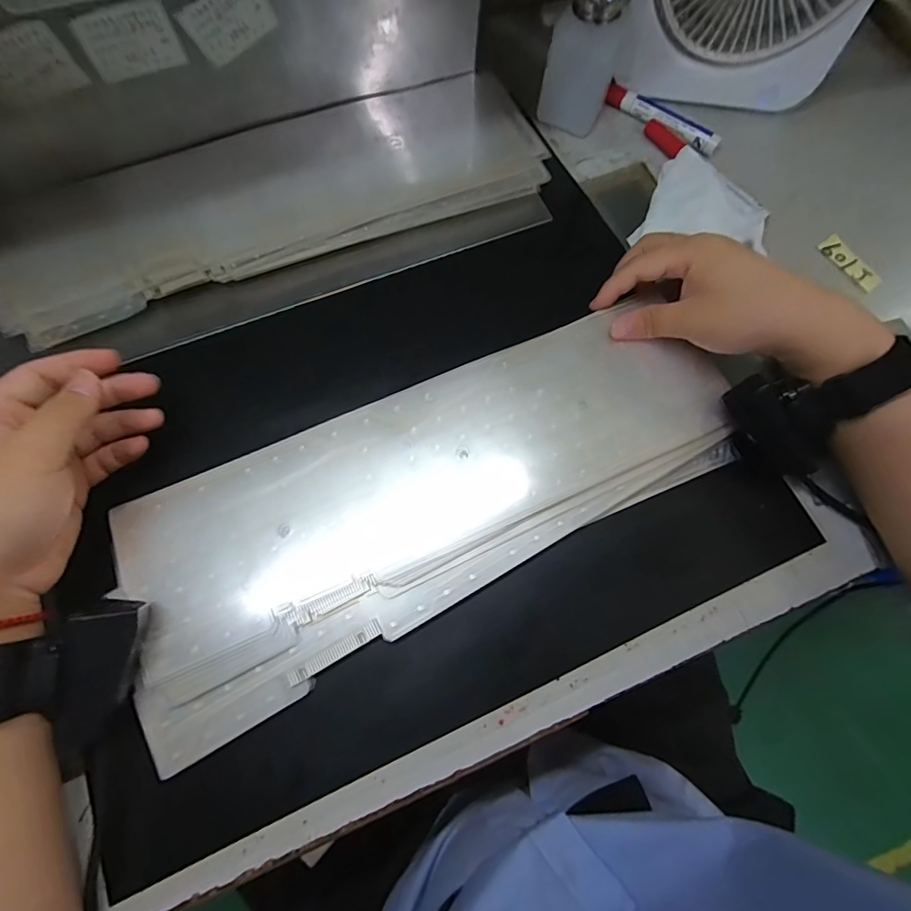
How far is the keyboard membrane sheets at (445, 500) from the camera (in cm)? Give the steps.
Edge pixels: (152, 625), (727, 387)
True span parallel to the image plane ≈ 41.8 cm
Span in pixels = √((727 − 152)² + (625 − 387)²) = 622 px
Focal length ≈ 460 px
Distance = focal length × true span / span in pixels = 460 × 41.8 / 622 = 30.9 cm
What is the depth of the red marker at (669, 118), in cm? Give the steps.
Edge pixels: (607, 90), (717, 147)
True span parallel to the image plane ≈ 11.5 cm
Span in pixels = √((717 − 607)² + (147 − 90)²) = 124 px
Distance = focal length × true span / span in pixels = 460 × 11.5 / 124 = 42.7 cm
